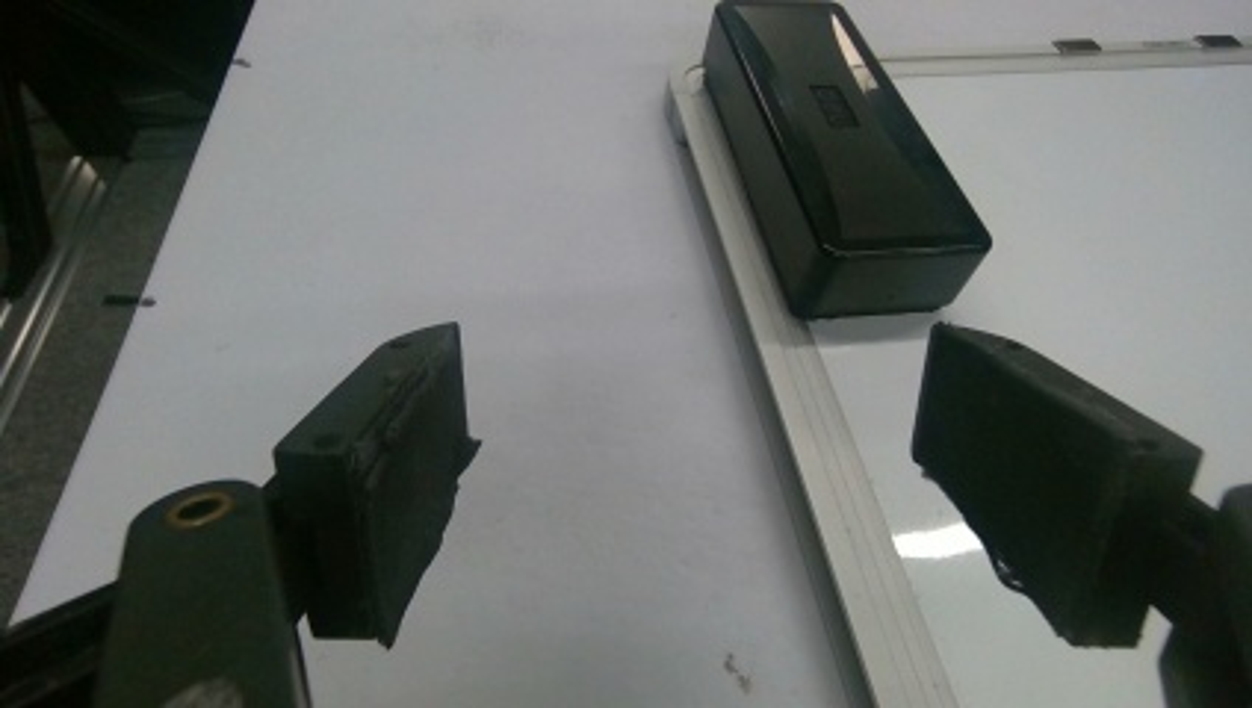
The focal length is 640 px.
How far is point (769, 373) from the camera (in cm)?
16.8
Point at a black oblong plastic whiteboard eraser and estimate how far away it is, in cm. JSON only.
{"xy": [875, 237], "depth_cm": 16.2}
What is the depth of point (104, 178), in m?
1.100
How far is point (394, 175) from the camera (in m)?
0.219
